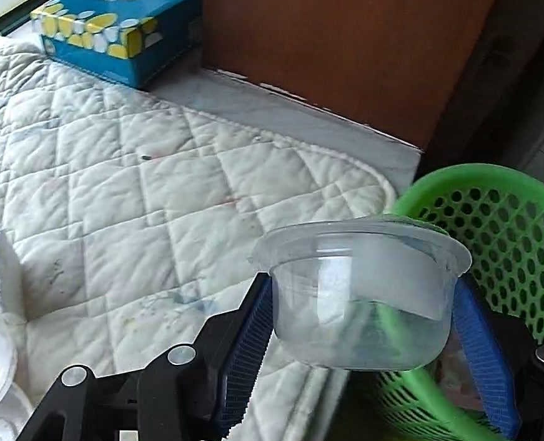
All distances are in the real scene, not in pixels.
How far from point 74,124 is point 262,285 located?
37.4cm

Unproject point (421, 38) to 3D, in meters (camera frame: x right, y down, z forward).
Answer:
(0.135, -0.170, 0.310)

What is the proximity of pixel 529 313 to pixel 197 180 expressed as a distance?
39.8 cm

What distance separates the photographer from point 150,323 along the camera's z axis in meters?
0.275

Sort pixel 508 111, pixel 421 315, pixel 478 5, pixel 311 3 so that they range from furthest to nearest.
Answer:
pixel 508 111
pixel 311 3
pixel 478 5
pixel 421 315

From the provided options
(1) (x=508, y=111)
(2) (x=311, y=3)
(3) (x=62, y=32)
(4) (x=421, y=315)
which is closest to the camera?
(4) (x=421, y=315)

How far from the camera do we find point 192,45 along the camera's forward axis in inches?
18.93

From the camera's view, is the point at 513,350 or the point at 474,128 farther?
the point at 474,128

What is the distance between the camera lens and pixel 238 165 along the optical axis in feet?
1.202

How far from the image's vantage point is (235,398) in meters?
0.081

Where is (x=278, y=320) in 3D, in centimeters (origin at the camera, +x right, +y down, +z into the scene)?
(0.1, 3.1, 11.9)

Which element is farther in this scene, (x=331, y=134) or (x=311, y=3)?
(x=331, y=134)

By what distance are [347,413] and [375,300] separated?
1.197 feet

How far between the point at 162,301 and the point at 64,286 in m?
0.090

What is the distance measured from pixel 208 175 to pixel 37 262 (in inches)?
7.21

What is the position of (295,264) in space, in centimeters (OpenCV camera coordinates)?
(0.7, 1.3, 11.8)

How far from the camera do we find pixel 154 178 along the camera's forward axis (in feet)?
1.159

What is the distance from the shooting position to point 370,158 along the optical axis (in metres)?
0.392

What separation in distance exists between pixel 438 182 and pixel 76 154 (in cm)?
35.7

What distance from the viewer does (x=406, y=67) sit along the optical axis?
34.0 cm

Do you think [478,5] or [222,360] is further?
[478,5]

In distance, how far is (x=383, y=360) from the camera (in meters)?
0.110

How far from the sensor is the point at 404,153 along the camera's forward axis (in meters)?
0.401
